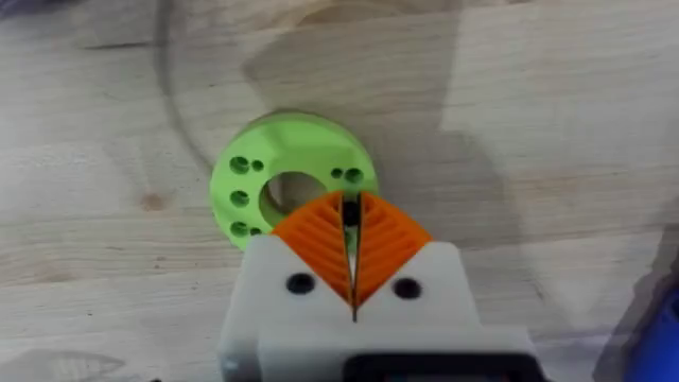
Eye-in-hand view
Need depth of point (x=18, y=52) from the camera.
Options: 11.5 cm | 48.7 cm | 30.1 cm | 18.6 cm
18.6 cm
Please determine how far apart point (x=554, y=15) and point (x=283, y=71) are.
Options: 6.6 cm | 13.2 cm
13.2 cm
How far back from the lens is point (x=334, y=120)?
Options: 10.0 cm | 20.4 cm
20.4 cm
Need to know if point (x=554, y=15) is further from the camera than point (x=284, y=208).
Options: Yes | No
No
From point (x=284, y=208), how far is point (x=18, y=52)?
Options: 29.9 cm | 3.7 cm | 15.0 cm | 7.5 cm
15.0 cm
